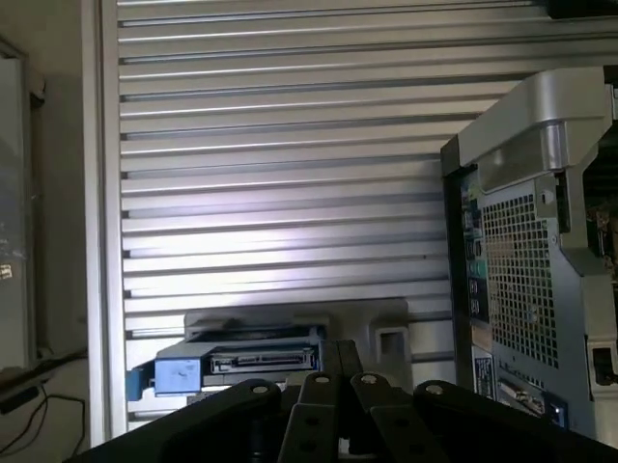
<question>Tell me the distance from the camera to the disk at (241, 362).
A. 161.8 cm
B. 83.1 cm
C. 42.7 cm
D. 21.9 cm</question>
<answer>D</answer>
<question>Tell me if point (606, 251) is beyond 60 cm from the camera.
A. No
B. Yes</question>
<answer>A</answer>
<question>What's the camera's distance to point (15, 126)?
A. 12.6 cm
B. 109.9 cm
C. 53.3 cm
D. 25.9 cm</question>
<answer>B</answer>
